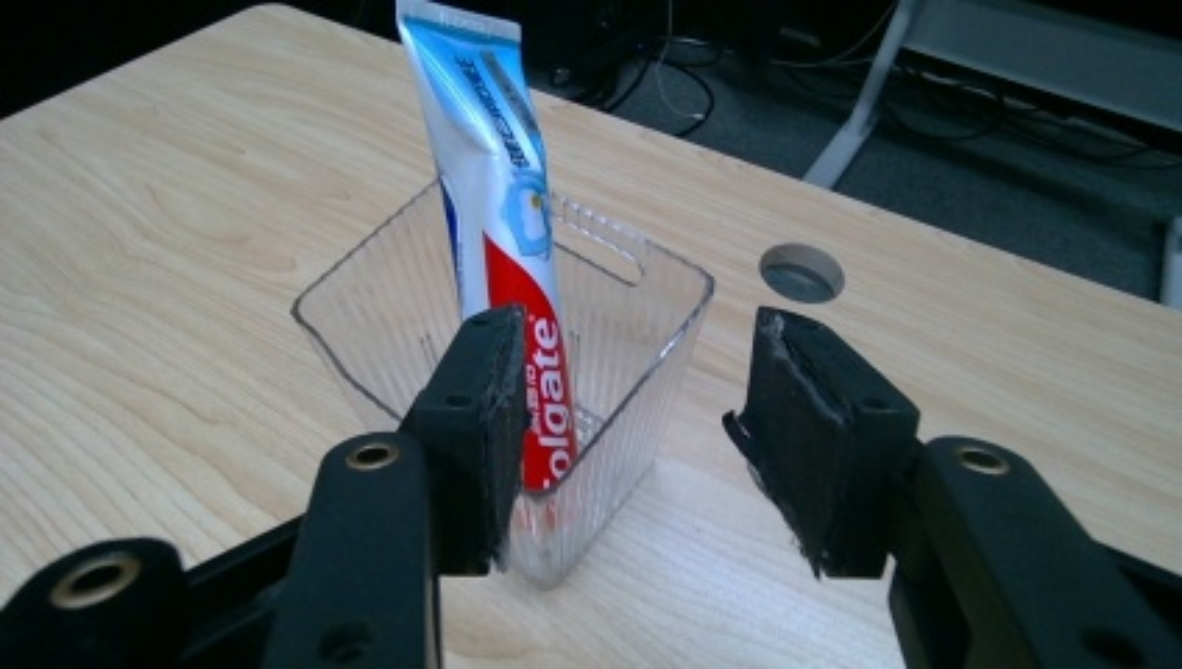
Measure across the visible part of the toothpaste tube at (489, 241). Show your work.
Real size ≈ 3.5 cm
Opposite edges: (453, 249), (551, 228)
Size in pixels = √((551 − 453)² + (249 − 228)²) = 100 px
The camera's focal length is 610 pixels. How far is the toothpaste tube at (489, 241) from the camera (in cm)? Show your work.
Distance from the camera = focal length × real size / size in pixels = 610 × 3.5 / 100 = 21.4 cm
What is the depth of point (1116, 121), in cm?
160.4
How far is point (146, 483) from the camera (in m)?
0.267
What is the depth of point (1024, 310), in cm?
34.5
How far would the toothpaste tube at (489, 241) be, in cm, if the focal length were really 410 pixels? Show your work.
Distance from the camera = focal length × real size / size in pixels = 410 × 3.5 / 100 = 14.3 cm
